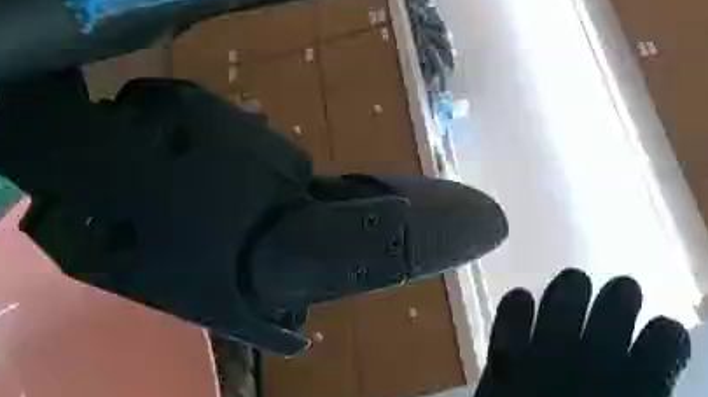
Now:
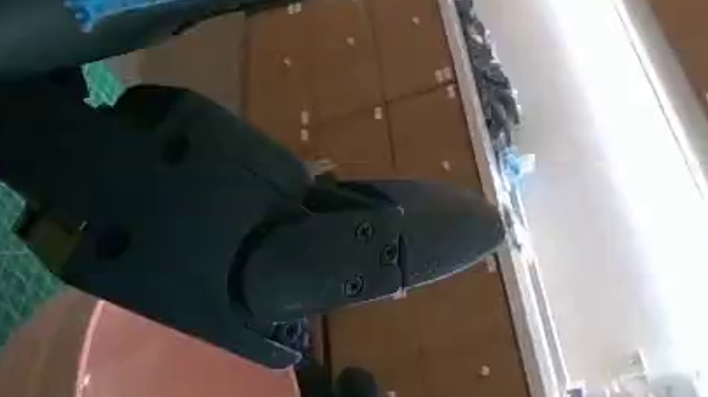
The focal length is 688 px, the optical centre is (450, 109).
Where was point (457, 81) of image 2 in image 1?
[391, 24]
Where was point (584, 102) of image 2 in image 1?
[520, 49]
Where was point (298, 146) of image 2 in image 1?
[225, 86]
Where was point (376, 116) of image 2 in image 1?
[308, 57]
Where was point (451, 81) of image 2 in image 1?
[385, 23]
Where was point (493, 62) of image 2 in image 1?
[430, 5]
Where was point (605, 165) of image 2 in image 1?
[538, 112]
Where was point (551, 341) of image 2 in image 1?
[479, 285]
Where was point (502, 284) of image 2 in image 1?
hidden
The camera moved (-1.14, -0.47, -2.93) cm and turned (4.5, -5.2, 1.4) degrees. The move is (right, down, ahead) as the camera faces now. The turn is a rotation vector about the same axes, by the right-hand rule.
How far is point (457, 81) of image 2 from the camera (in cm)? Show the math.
Match in image 1: (391, 24)
Lens distortion: small
With the camera's turn undone = (391, 24) rotated by (-4.5, 5.2, -1.4) degrees = (452, 79)
Shift in x = 452 - 457 = -5 px, too small to triangulate
Depth by eye: about 241.7 cm
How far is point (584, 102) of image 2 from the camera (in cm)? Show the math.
Match in image 1: (520, 49)
Lens distortion: small
With the camera's turn undone = (520, 49) rotated by (-4.5, 5.2, -1.4) degrees = (583, 100)
Shift in y = 100 - 102 = -2 px, too small to triangulate
Depth by eye: about 259.9 cm
